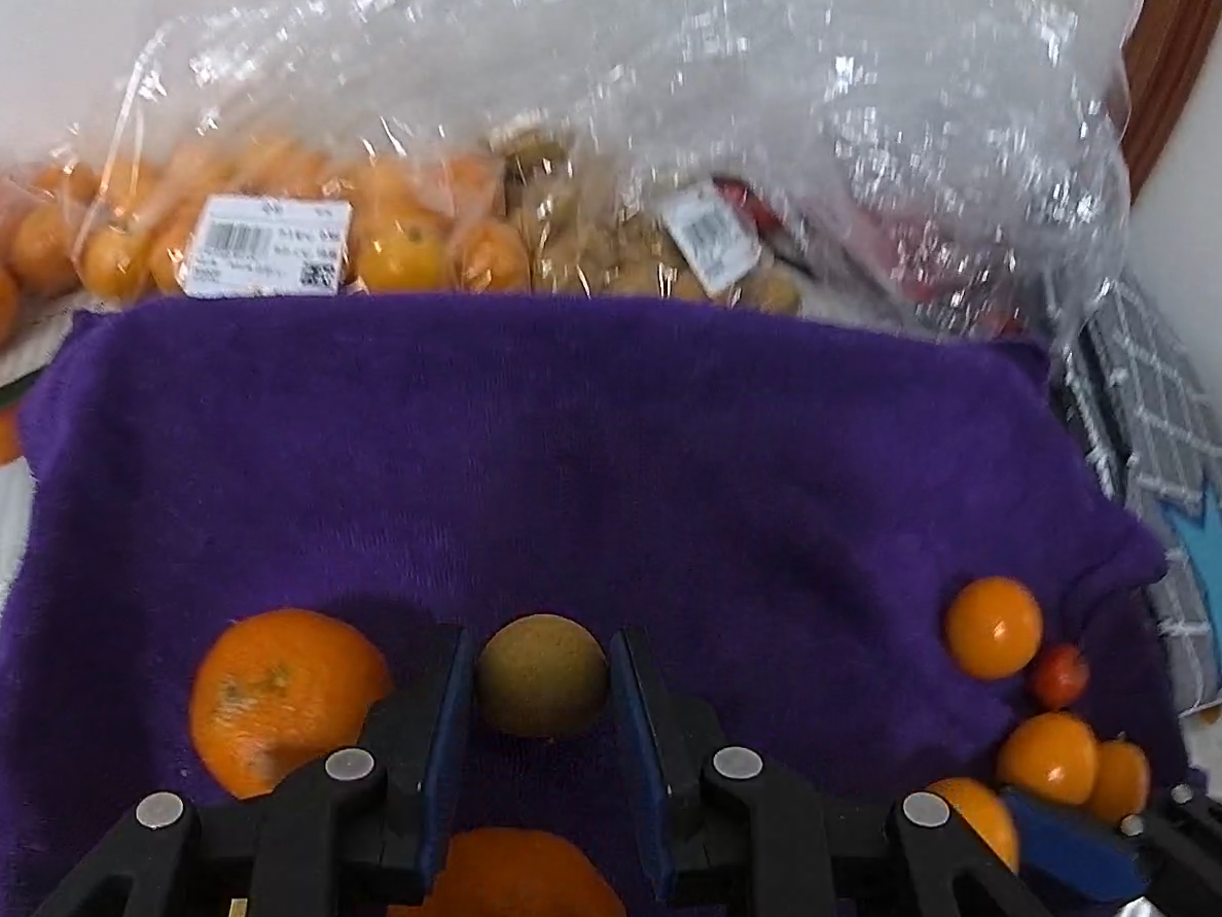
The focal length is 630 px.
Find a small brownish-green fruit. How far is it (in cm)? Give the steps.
Pixel: (541, 677)
Edge pixels: (542, 614), (542, 738)
Size in the image = 738 - 614 = 124 px
True size ≈ 2.4 cm
Distance from the camera = focal length · true size / size in the image = 630 · 2.4 / 124 = 12.2 cm
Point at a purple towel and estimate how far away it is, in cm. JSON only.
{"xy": [551, 469], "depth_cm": 17.6}
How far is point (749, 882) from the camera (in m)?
0.057
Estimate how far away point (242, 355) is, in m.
0.150
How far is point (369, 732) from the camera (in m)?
0.086
